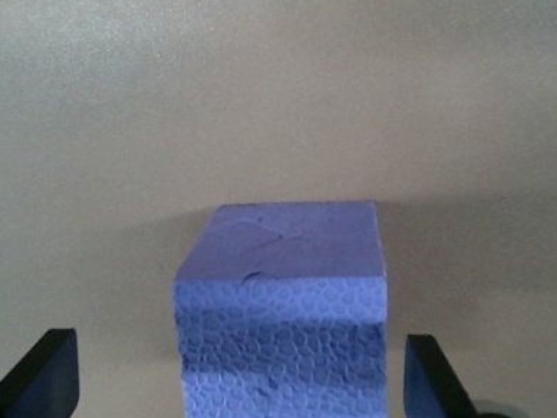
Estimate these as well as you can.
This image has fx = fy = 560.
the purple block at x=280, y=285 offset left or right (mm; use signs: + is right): +11
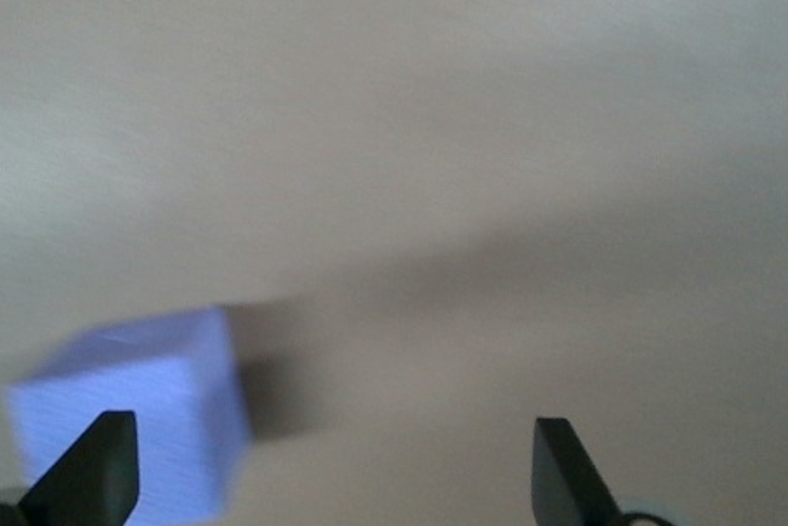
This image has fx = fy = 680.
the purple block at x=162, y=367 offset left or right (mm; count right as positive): -59
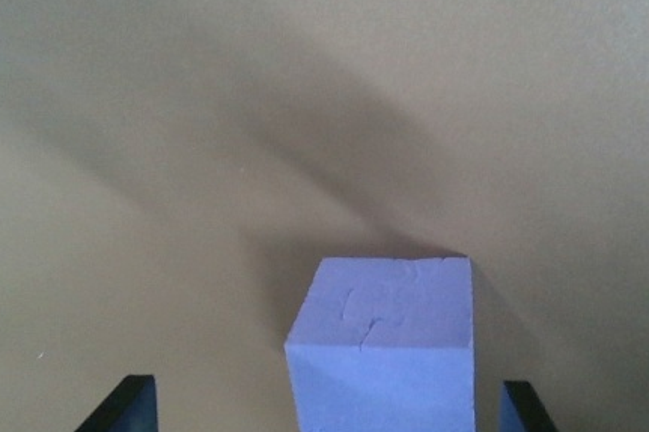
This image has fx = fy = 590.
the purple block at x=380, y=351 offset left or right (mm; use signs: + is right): +15
